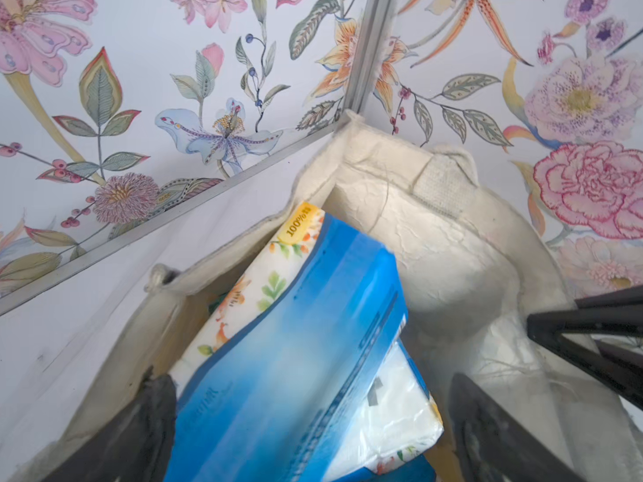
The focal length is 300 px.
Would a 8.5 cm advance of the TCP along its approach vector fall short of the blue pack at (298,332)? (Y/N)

N.

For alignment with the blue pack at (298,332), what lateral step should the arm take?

Left 0.8 cm.

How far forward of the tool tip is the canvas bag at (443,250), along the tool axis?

About 11.7 cm.

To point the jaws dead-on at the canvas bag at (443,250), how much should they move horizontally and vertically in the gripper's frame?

Right 9.2 cm and down 2.3 cm.

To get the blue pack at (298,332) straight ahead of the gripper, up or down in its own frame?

Down.

